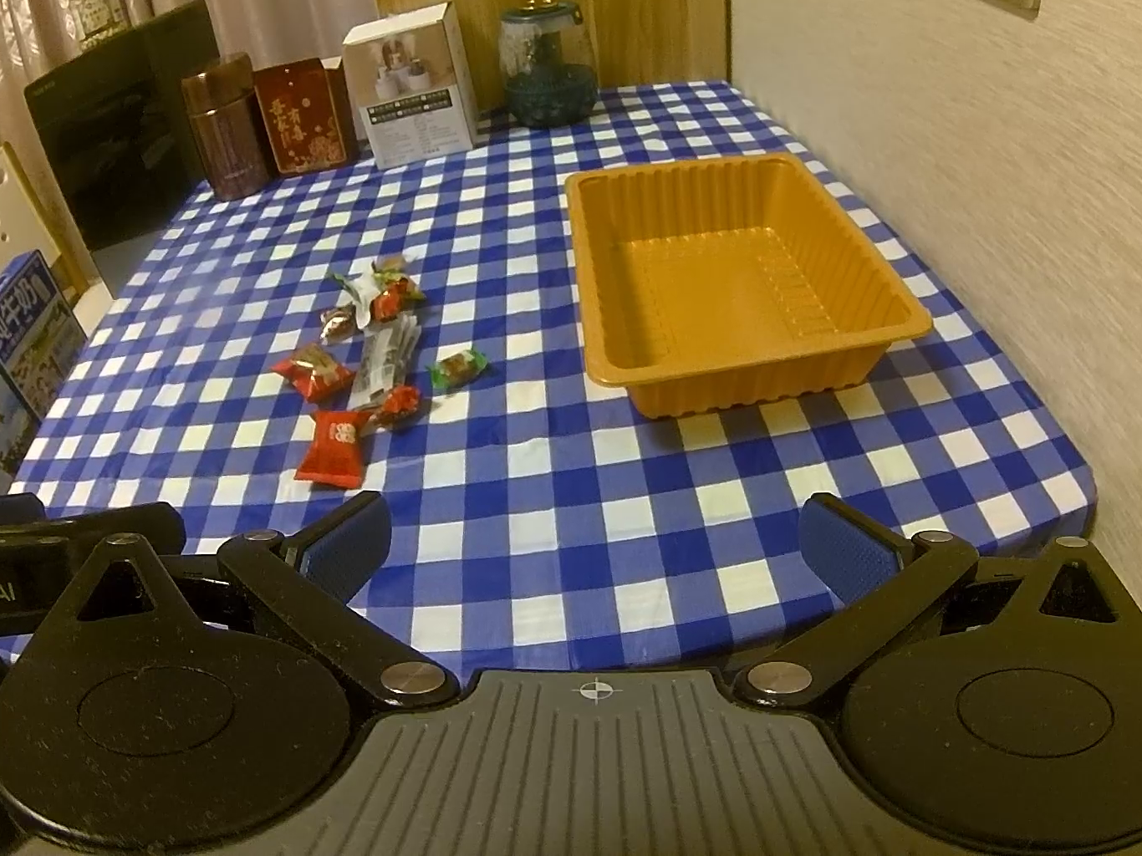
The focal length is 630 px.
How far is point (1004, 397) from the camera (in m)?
0.37
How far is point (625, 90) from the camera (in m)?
0.88
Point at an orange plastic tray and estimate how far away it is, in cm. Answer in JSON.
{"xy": [765, 384], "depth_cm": 37.7}
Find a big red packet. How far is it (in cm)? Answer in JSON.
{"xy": [332, 449], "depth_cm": 38.2}
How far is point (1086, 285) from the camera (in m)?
0.31
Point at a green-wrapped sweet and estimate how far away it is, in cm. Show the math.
Pixel: (457, 368)
Opposite edges: (432, 382), (486, 358)
Apparent span = sqrt((486 - 432)^2 + (382 - 358)^2) = 59 px
Real span ≈ 4.2 cm
Depth = focal length * real span / apparent span = 630 * 4.2 / 59 = 44.8 cm
